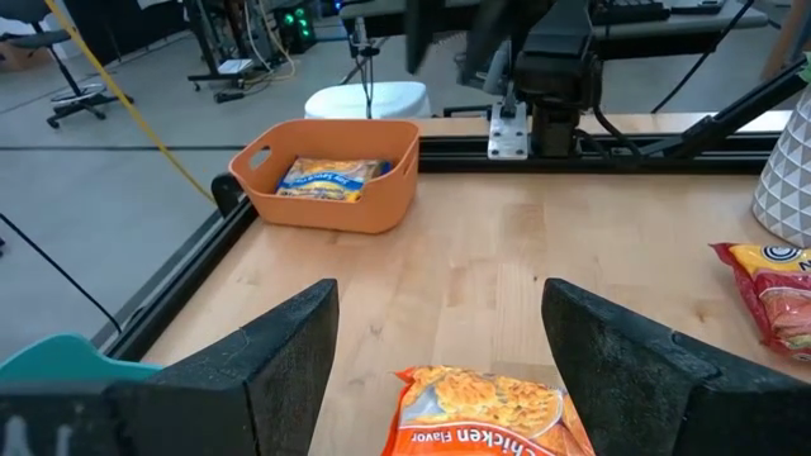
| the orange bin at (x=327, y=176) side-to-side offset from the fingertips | 4.3 inches left |
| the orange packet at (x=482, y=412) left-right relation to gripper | Right |
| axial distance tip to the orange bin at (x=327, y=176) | 15.6 inches |
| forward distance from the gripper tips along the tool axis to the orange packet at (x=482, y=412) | 4.0 inches |
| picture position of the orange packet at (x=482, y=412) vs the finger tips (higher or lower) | Lower |
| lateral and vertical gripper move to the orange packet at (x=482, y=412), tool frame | 1.4 inches right, 5.3 inches down |
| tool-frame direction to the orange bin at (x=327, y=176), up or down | Down |
